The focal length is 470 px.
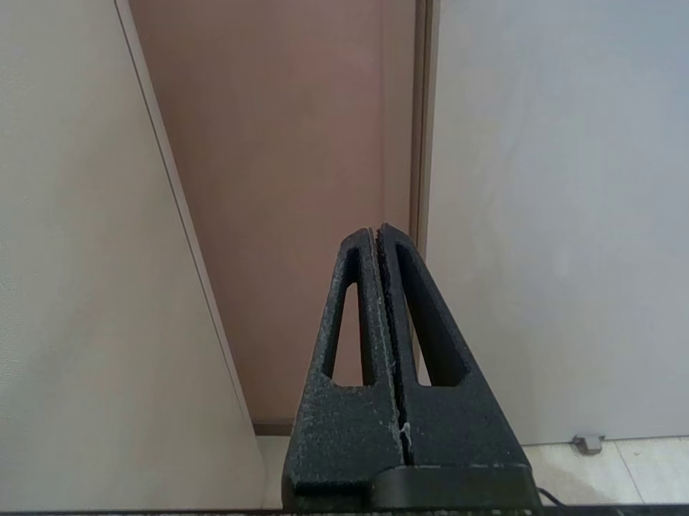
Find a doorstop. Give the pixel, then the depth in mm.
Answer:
(587, 443), 822 mm

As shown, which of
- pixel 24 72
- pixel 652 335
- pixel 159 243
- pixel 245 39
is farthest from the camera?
pixel 652 335

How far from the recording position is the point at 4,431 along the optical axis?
250 millimetres

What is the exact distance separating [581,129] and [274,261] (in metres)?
0.433

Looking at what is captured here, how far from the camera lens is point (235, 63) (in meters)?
0.538

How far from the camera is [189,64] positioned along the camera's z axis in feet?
1.772

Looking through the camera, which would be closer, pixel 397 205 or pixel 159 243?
pixel 159 243

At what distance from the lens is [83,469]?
1.026 ft

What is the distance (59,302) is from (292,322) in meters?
0.489

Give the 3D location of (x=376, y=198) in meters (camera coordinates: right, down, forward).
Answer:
(0.043, -0.080, 0.632)

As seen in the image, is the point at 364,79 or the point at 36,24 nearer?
the point at 36,24

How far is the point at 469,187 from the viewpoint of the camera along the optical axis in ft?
1.821

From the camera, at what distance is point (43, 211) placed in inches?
11.38

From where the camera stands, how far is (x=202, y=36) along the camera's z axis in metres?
0.523

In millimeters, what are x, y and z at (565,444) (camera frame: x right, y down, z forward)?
(402, 340, 847)

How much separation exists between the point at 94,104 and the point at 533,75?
41.6cm

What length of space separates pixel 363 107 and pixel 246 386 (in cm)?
56.6

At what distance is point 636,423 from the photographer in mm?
814
